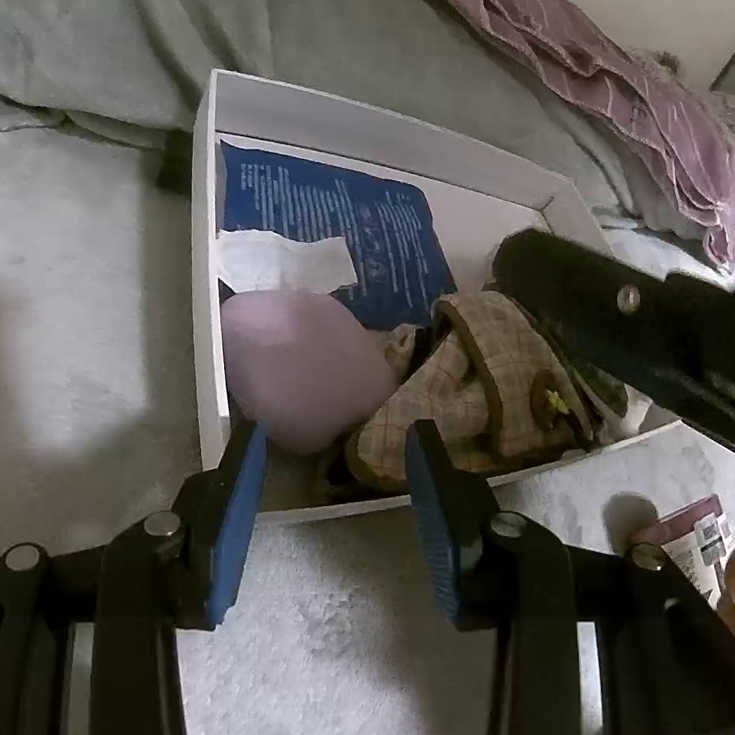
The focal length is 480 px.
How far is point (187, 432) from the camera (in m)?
0.160
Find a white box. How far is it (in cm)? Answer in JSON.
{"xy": [485, 194], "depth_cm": 31.6}
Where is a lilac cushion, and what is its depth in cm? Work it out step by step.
Position in the image: (306, 371)
Edges: (230, 297), (361, 421)
Size in the image = sqrt((361 - 230)^2 + (421 - 297)^2) = 180 px
Actual size: about 5.9 cm
Distance = focal length * actual size / size in the image = 480 * 5.9 / 180 = 15.7 cm
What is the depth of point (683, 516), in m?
0.170
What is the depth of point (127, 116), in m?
0.214
